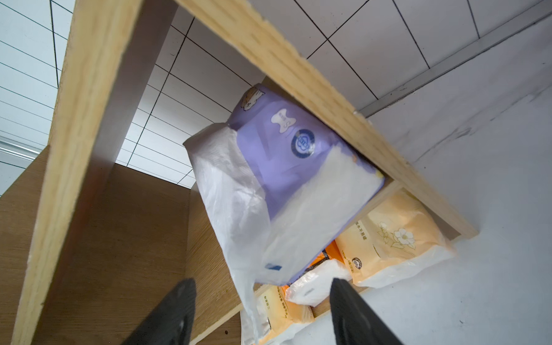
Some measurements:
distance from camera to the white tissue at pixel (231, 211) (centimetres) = 12
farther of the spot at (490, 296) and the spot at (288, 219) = spot at (490, 296)
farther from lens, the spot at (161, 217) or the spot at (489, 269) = spot at (161, 217)
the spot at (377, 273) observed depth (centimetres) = 22
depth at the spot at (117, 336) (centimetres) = 23
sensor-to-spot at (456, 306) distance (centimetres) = 22
